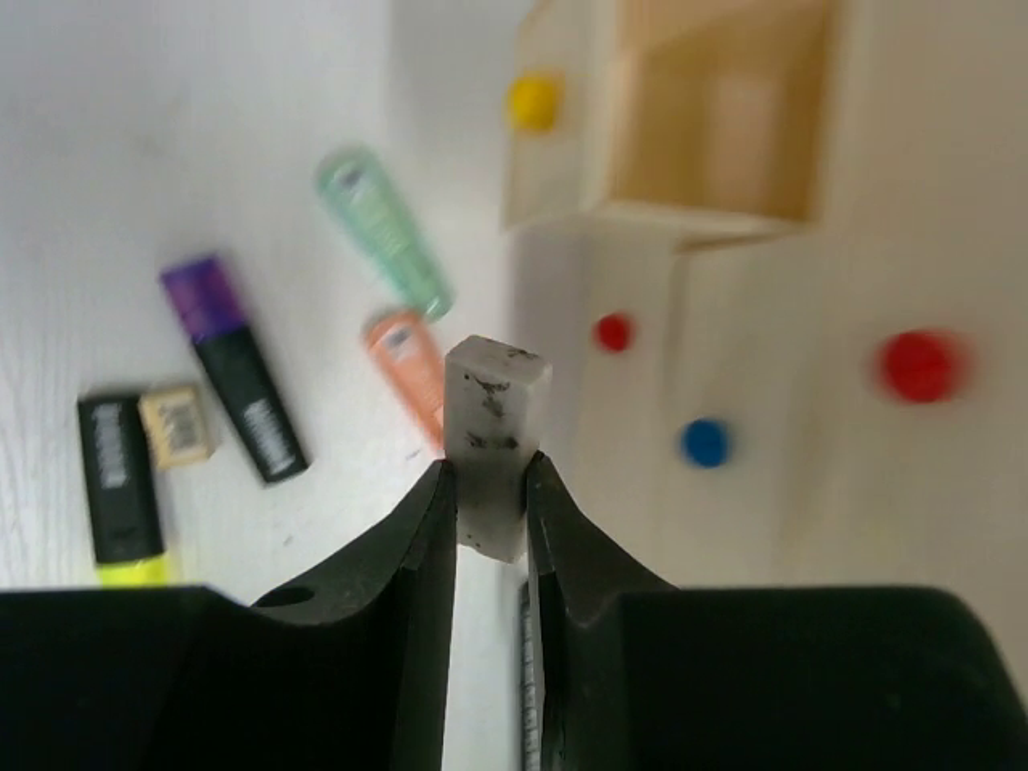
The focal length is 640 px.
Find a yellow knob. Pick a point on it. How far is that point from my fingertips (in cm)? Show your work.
Where the fingertips would meet: pixel (494, 472), depth ≈ 14.9 cm
Yellow knob: pixel (534, 97), depth ≈ 19.4 cm
Ahead = object depth − fingertip depth = 19.4 − 14.9 = 4.5 cm
Right of the fingertips ≈ 1.0 cm
Down from the fingertips ≈ -10.9 cm
Distance = √(ahead² + right² + down²) = √(4.5² + 1.0² + (-10.9)²) = 11.8 cm
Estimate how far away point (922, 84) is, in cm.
16.1
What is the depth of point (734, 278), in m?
0.228
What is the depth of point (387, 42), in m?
0.291
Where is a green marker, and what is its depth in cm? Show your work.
Position in the image: (355, 185)
Opposite edges: (364, 250), (412, 218)
Size in the image = √((412 − 364)² + (250 − 218)²) = 58 px
True size ≈ 2.7 cm
Distance from the camera = focal length × true size / size in the image = 640 × 2.7 / 58 = 29.8 cm
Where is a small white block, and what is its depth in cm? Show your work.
Position in the image: (498, 384)
Opposite edges: (446, 442), (532, 454)
Size in the image = √((532 − 446)² + (454 − 442)²) = 87 px
True size ≈ 1.9 cm
Distance from the camera = focal length × true size / size in the image = 640 × 1.9 / 87 = 14.0 cm
